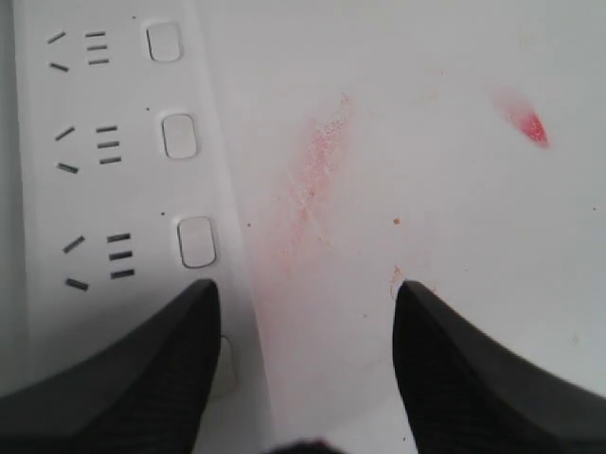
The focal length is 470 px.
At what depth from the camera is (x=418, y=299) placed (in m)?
0.104

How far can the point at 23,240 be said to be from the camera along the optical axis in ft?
0.514

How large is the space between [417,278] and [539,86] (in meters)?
0.121

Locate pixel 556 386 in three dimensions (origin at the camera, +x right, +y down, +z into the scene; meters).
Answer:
(0.038, 0.027, 0.070)

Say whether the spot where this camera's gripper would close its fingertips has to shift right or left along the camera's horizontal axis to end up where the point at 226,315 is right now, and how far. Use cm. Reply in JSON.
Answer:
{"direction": "left", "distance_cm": 2.7}

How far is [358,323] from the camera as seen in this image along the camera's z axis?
0.186m

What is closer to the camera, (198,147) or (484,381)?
(484,381)

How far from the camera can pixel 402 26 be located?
237 millimetres

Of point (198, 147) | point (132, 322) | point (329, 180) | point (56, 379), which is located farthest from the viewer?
point (329, 180)

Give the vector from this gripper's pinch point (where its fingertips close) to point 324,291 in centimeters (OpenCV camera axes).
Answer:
(0.7, 0.1, 6.9)

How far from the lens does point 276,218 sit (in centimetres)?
19.6

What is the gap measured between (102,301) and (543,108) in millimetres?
214

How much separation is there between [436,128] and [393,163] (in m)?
0.029

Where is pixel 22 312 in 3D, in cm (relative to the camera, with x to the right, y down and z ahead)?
(-9.1, 3.4, 15.3)

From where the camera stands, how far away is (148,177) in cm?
16.7

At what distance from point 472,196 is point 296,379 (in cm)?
11.1

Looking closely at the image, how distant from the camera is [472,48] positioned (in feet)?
0.779

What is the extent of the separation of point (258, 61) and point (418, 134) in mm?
83

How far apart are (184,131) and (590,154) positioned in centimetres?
18.9

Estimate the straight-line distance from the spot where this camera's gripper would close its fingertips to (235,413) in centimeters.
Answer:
5.2

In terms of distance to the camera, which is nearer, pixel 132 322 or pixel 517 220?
pixel 132 322

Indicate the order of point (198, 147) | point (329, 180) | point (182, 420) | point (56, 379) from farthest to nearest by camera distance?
point (329, 180) → point (198, 147) → point (182, 420) → point (56, 379)

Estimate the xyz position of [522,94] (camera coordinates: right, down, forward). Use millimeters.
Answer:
(108, -56, 232)

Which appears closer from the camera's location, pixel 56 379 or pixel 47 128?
pixel 56 379

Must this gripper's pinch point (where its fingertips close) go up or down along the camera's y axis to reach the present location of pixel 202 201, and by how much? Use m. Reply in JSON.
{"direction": "up", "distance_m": 0.036}

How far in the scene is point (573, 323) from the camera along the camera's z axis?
19.8cm

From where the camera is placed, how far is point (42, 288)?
0.151 m
